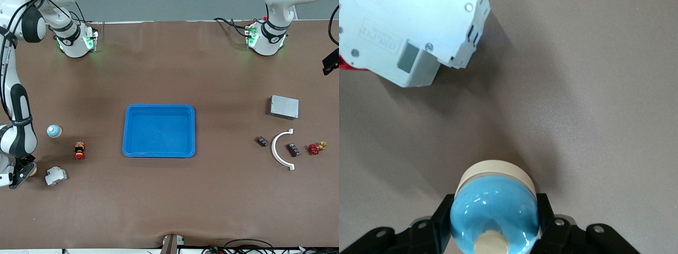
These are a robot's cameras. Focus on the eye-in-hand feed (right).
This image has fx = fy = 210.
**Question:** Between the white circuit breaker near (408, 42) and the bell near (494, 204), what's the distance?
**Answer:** 100 millimetres

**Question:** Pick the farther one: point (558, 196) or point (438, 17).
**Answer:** point (558, 196)

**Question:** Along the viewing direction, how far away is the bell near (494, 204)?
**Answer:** 119 millimetres

